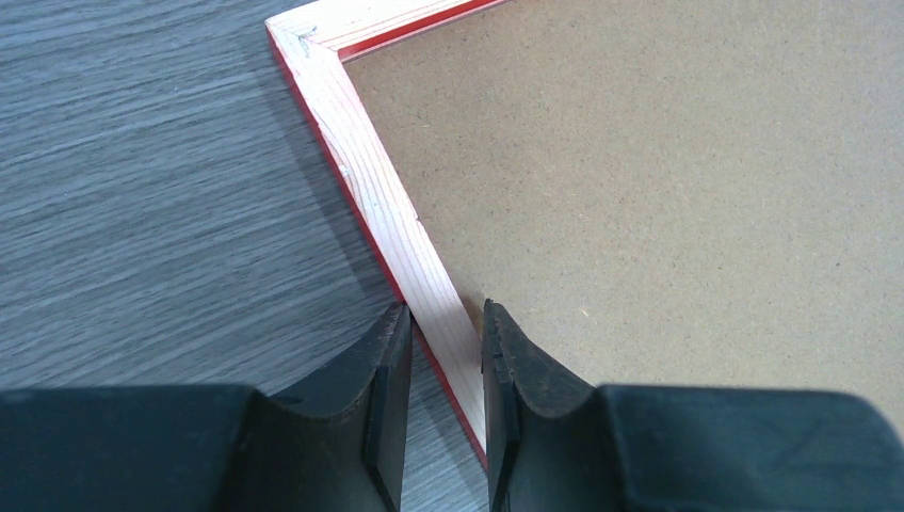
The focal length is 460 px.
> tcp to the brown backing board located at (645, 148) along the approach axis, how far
Roughly 0.062 meters.
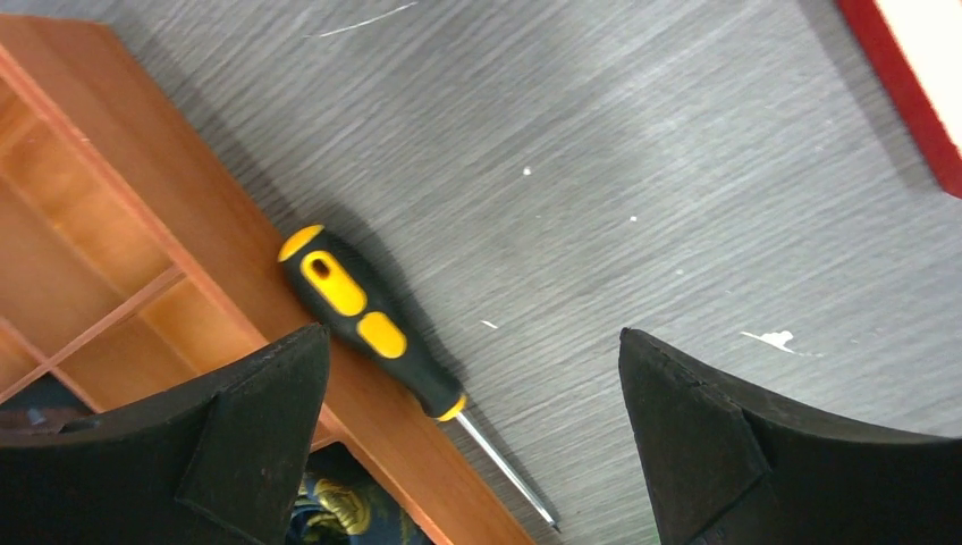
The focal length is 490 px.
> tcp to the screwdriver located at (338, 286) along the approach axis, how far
Roughly 0.035 meters.
